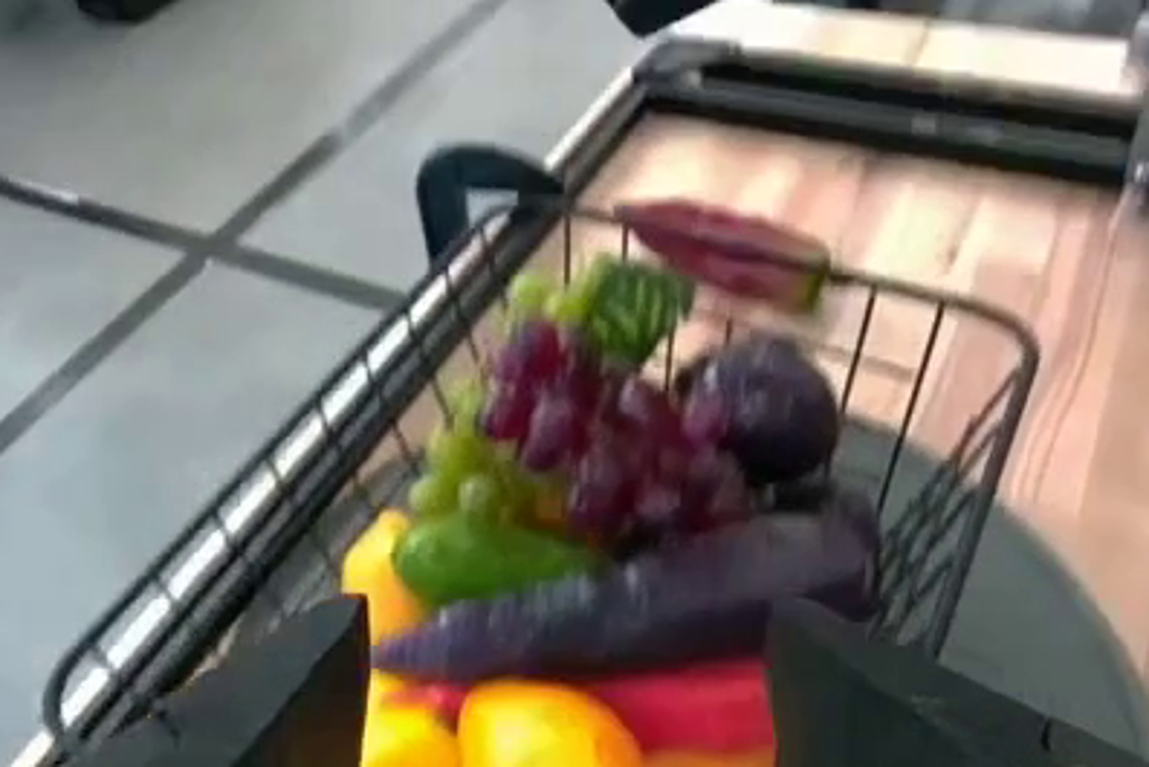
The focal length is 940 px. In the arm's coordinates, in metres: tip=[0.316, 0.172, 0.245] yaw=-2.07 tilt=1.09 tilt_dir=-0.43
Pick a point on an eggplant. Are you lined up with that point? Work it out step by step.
Eggplant: at (664, 612)
Going straight down, the gripper lands: below the image
Error right in the image: about 0.019 m
Error up in the image: about 0.109 m
Image right, in the arm's axes = (cos(yaw), sin(yaw)) = (cos(-2.07), sin(-2.07)) = (-0.479, -0.878)
Image up, in the arm's axes = (-sin(yaw), cos(yaw)) = (0.878, -0.479)
Move = error right * image right + error up * image up = 0.019 * (-0.479, -0.878) + 0.109 * (0.878, -0.479) = (0.087, -0.069) m
New position = tip + move = (0.316, 0.172) + (0.087, -0.069) = (0.403, 0.103) m
Length of the move = sqrt(0.087^2 + (-0.069)^2) = 0.111 m
Lined up (within 0.02 m)? 0.111 >= 0.02, so no
